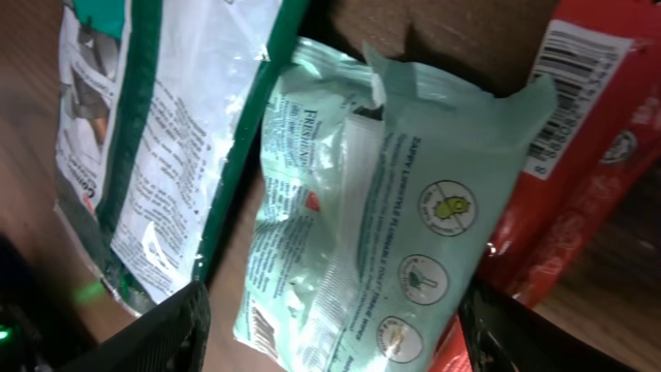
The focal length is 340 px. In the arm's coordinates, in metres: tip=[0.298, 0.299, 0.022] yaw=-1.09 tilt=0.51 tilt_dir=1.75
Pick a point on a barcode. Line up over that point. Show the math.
Barcode: pixel (581, 55)
Spot straight below the gripper: (337, 294)
Gap right in the picture ≈ 0.052 m
Gap up in the picture ≈ 0.067 m
Picture right, in the arm's axes = (cos(yaw), sin(yaw)) = (cos(-1.09), sin(-1.09)) = (0.462, -0.887)
Picture up, in the arm's axes = (-sin(yaw), cos(yaw)) = (0.887, 0.462)
Move = gap right × picture right + gap up × picture up = 0.052 × (0.462, -0.887) + 0.067 × (0.887, 0.462) = (0.083, -0.015) m
Goal = tip + move = (0.298, 0.299) + (0.083, -0.015) = (0.381, 0.284) m
Distance to move = √(0.083² + (-0.015)²) = 0.084 m
Lined up to begin with (within 0.02 m)? 0.084 ≥ 0.02, so no
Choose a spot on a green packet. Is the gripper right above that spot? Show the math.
Green packet: pixel (396, 145)
Spot straight below the gripper: (337, 294)
Gap right in the picture ≈ 0.015 m
Gap up in the picture ≈ 0.046 m
Picture right, in the arm's axes = (cos(yaw), sin(yaw)) = (cos(-1.09), sin(-1.09)) = (0.462, -0.887)
Picture up, in the arm's axes = (-sin(yaw), cos(yaw)) = (0.887, 0.462)
Move = gap right × picture right + gap up × picture up = 0.015 × (0.462, -0.887) + 0.046 × (0.887, 0.462) = (0.048, 0.008) m
Goal = tip + move = (0.298, 0.299) + (0.048, 0.008) = (0.346, 0.307) m
Distance to move = √(0.048² + 0.008²) = 0.049 m
Lined up (within 0.02 m)? 0.049 ≥ 0.02, so no
